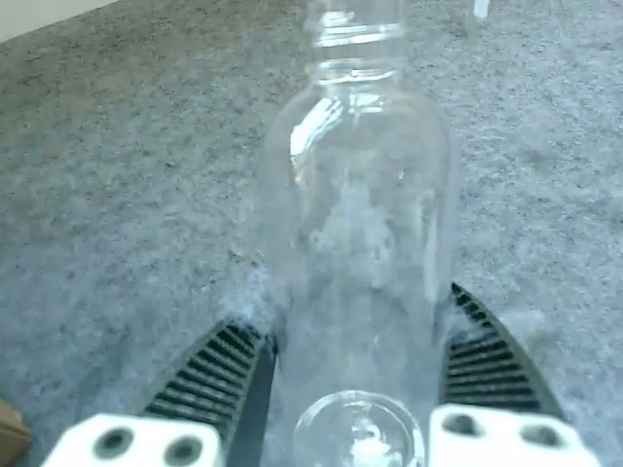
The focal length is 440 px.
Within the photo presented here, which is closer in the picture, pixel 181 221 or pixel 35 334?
pixel 35 334

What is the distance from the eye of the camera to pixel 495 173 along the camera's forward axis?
0.26 m

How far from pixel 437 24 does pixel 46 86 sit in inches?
11.83

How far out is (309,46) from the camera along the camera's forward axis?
33.8 centimetres

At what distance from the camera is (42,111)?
29.7 cm

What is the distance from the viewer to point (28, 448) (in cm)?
17.4

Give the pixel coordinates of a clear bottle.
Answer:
(355, 215)

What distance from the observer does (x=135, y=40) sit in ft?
1.14

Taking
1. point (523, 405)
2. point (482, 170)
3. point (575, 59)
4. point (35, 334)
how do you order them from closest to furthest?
point (523, 405)
point (35, 334)
point (482, 170)
point (575, 59)

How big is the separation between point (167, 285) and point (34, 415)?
75 millimetres

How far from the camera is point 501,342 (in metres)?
0.10

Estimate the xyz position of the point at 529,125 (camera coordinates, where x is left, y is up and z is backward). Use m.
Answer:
(-0.139, 0.069, -0.283)

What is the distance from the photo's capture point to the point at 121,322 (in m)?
0.21

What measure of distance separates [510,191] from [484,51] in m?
0.14

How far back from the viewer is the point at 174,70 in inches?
12.69

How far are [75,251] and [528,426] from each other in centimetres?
22.4

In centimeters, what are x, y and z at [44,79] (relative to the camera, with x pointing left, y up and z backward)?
(19.3, 11.2, -31.8)

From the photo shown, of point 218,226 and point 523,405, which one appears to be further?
point 218,226
